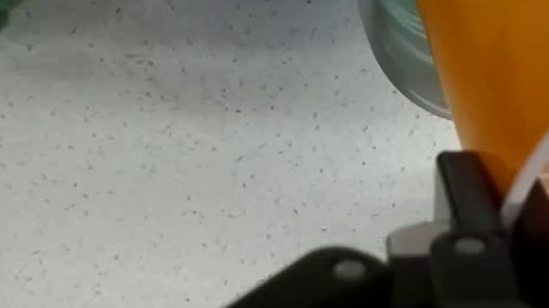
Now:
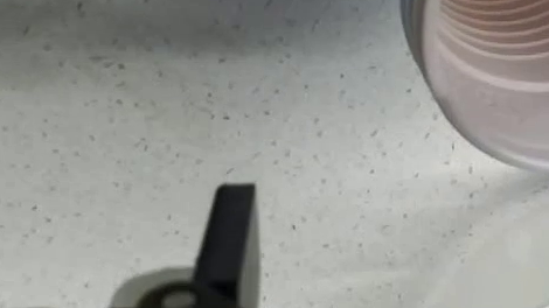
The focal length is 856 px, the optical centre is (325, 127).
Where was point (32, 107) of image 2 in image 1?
[76, 96]
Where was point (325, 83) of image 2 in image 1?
[322, 83]
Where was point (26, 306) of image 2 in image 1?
[64, 273]
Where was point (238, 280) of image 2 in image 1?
on the gripper
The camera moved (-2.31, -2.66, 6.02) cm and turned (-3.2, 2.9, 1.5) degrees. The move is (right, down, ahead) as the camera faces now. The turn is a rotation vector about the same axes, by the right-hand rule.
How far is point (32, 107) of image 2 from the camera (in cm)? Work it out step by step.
Same point in image 1: (76, 96)
Lens distortion: small
Corrected for the turn = (76, 96) rotated by (3.2, -2.9, -1.5) degrees = (26, 54)
Disparity in y = 54 − 107 = -53 px
Pixels from centre = 54 − 127 = -73 px
Depth = (focal length × move down − pixels from centre × move ahead) / disparity = (856 × (-2.66) − (-73) × 6.02) / (-53) = (-2276.96 − (-439.46)) / (-53) = -1837.5 / (-53) = 34.7 cm
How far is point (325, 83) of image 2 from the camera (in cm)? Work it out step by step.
Same point in image 1: (322, 83)
Lens distortion: small
Corrected for the turn = (322, 83) rotated by (3.2, -2.9, -1.5) degrees = (277, 35)
Disparity in x = 277 − 325 = -48 px
Pixels from centre = 277 − 325 = -48 px
Depth = (focal length × move right − pixels from centre × move ahead) / disparity = (856 × (-2.31) − (-48) × 6.02) / (-48) = (-1977.36 − (-288.96)) / (-48) = -1688.4 / (-48) = 35.2 cm
